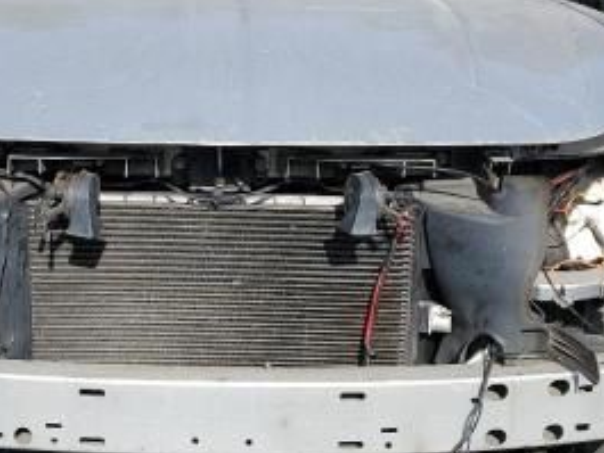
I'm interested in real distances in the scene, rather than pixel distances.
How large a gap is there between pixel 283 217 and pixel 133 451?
0.55 meters

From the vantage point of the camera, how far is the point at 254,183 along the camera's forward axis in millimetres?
2516

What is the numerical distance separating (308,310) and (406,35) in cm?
68

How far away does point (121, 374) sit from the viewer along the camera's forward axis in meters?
2.35

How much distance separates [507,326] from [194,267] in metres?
0.65

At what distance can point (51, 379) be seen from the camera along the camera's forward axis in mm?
2309

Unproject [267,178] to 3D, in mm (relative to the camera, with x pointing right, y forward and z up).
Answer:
(-70, 2504, 96)

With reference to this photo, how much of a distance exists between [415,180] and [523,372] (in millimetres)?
457

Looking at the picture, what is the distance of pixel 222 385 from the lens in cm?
235

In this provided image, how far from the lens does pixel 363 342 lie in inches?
102

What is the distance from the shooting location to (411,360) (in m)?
2.66

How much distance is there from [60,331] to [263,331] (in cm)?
42

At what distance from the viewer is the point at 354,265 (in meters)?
2.55

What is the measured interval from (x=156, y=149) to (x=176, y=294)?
31 cm

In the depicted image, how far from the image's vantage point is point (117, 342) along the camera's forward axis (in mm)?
2546

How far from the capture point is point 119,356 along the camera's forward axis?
2.55m

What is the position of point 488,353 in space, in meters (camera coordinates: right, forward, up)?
(0.38, 2.57, -0.26)

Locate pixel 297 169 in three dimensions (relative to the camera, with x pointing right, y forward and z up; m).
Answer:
(-0.01, 2.50, 0.11)
